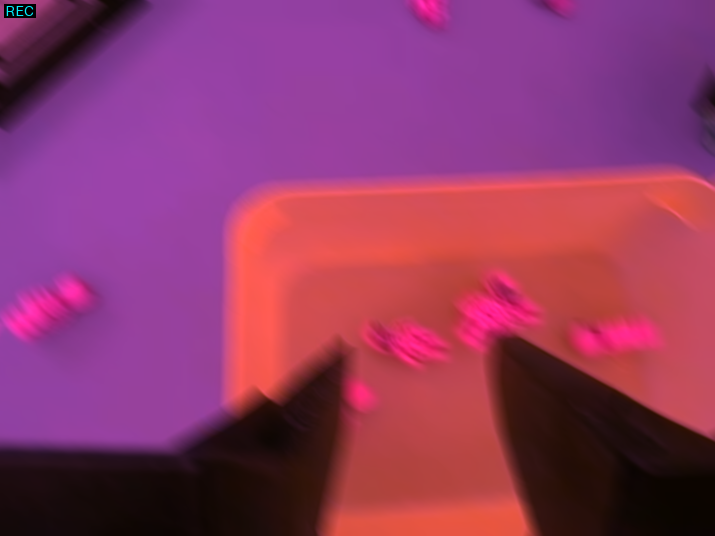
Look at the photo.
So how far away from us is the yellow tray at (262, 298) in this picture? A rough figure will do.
about 20 centimeters

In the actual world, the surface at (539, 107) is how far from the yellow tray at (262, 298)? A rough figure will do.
about 19 centimeters

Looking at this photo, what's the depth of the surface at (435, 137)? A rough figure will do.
about 26 centimeters

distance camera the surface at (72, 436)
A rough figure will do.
about 21 centimeters

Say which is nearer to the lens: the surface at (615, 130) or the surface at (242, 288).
the surface at (242, 288)

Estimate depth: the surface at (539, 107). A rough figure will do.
about 27 centimeters

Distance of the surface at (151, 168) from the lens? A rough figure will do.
about 25 centimeters

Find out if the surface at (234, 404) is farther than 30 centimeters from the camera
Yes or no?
no

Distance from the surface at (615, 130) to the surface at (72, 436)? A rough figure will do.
about 31 centimeters

